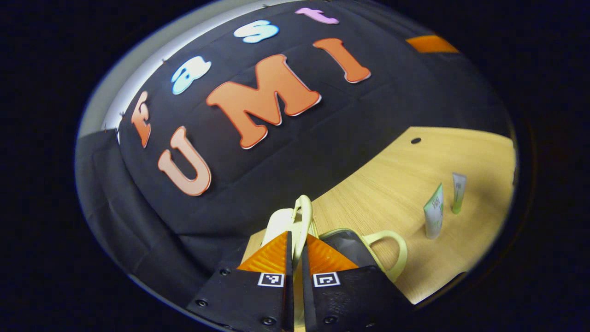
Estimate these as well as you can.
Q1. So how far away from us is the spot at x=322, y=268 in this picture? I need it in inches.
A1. Its depth is about 2.8 inches.

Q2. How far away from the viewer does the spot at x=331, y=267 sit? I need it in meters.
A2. The spot at x=331, y=267 sits about 0.072 meters away.

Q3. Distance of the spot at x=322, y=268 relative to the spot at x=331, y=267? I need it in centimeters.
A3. My estimate is 0.6 centimeters.

